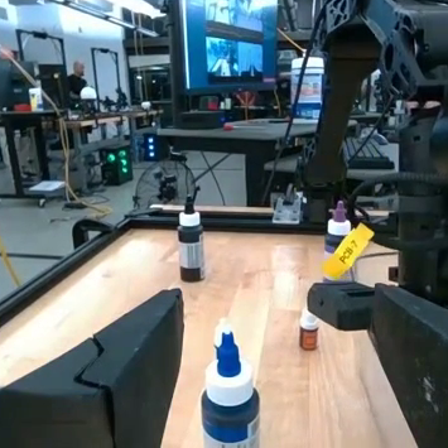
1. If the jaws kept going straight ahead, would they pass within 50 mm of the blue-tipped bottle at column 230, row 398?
No.
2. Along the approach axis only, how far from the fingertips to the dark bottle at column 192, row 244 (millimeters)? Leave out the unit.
407
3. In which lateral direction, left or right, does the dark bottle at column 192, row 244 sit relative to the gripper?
left
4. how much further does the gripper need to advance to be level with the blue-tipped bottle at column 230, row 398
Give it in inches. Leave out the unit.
3.3
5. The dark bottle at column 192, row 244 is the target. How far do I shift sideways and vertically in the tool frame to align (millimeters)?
71 to the left, 154 down
